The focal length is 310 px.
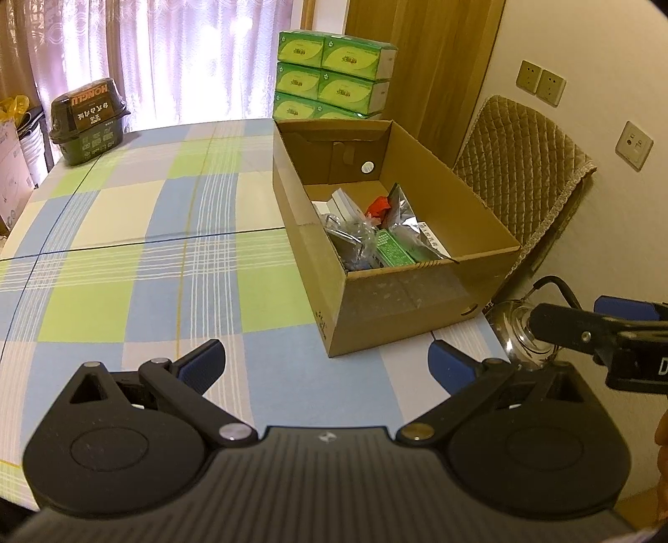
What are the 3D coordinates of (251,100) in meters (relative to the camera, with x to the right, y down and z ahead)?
(-0.400, -0.878, 1.440)

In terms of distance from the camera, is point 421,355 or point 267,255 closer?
point 421,355

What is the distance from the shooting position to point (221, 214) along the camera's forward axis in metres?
0.47

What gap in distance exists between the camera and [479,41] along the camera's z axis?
2.255ft

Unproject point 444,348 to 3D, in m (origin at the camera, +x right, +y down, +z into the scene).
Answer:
(0.049, 0.034, 0.121)

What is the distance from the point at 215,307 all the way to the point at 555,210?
0.74m

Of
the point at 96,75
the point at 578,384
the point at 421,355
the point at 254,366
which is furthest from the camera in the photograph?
the point at 96,75

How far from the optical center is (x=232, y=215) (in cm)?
47.0

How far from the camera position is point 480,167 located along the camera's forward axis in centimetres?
83.5

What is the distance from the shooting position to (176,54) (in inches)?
44.79

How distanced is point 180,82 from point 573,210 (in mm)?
1717

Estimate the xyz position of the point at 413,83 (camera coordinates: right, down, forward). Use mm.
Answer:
(252, -535, 774)

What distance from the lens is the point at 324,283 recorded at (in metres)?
0.29

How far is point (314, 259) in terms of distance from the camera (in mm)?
311

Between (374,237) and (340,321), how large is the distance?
110 millimetres

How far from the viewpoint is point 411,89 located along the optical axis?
2.574ft

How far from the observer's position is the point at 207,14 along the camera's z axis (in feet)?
3.37

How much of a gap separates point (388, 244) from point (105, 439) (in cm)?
35.4

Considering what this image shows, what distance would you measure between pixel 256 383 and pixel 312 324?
0.10 metres

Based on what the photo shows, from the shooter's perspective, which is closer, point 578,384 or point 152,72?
point 578,384

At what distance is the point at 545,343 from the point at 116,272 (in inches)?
31.73

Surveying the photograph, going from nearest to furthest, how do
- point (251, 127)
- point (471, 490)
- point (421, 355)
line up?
point (471, 490)
point (421, 355)
point (251, 127)

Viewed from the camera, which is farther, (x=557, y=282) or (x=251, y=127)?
(x=251, y=127)
